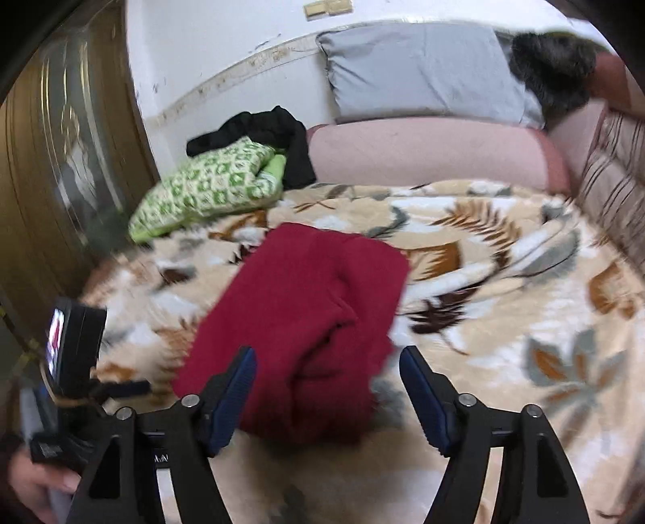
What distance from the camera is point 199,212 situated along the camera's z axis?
0.571 meters

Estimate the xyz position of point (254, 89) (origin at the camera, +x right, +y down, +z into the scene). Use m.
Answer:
(-0.270, -0.751, 0.713)

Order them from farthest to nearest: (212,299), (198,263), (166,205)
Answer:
(166,205)
(198,263)
(212,299)

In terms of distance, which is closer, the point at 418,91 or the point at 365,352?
the point at 365,352

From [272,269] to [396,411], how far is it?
189 millimetres

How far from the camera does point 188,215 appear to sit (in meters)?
0.578

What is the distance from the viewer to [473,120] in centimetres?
46.6

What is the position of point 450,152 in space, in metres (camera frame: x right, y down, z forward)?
(0.296, -0.313, 0.475)

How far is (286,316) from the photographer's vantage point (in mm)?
212

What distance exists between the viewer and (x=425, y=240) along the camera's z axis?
0.362 meters

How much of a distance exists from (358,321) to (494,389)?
0.461 ft

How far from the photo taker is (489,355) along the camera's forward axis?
19.4 centimetres

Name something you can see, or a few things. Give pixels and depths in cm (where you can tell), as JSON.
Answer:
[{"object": "folded dark red garment", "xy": [306, 319], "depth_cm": 19.9}, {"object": "white wall", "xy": [194, 48]}, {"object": "grey pillow", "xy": [419, 69]}, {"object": "green-and-white patterned pillow", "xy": [206, 186], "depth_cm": 53.8}, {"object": "pink bolster", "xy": [423, 149], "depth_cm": 49.7}]

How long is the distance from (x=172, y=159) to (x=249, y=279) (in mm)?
1181

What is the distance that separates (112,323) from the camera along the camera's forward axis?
0.344 meters

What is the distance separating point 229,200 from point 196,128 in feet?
2.284

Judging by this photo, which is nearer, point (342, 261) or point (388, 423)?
point (388, 423)

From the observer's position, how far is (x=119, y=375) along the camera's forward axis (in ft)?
0.794
